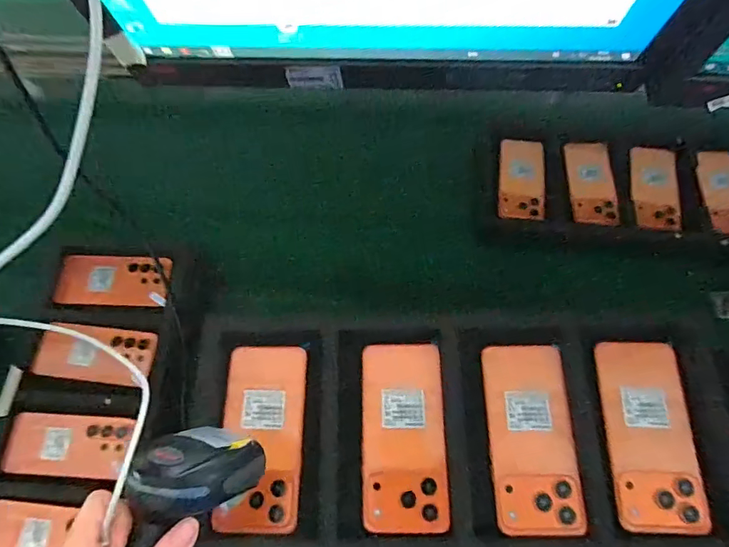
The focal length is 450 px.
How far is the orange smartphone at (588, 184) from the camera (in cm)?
76.2
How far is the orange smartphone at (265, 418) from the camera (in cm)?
42.2
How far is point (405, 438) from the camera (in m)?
0.414
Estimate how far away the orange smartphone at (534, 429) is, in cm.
41.5
